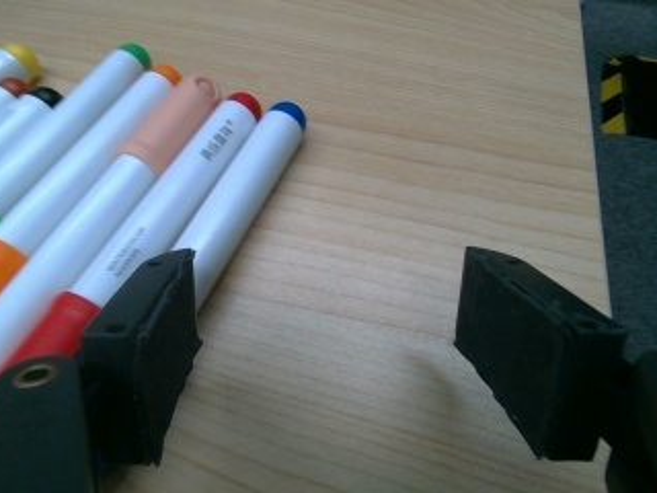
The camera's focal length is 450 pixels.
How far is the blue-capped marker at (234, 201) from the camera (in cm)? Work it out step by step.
Actual size ≈ 1.4 cm
Edge pixels: (213, 188), (255, 214)
Size in pixels = √((255 - 213)² + (214 - 188)²) = 49 px
Depth = focal length · actual size / size in pixels = 450 · 1.4 / 49 = 12.9 cm
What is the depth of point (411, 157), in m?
0.154
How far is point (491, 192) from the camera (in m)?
0.144
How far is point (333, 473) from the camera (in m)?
0.100
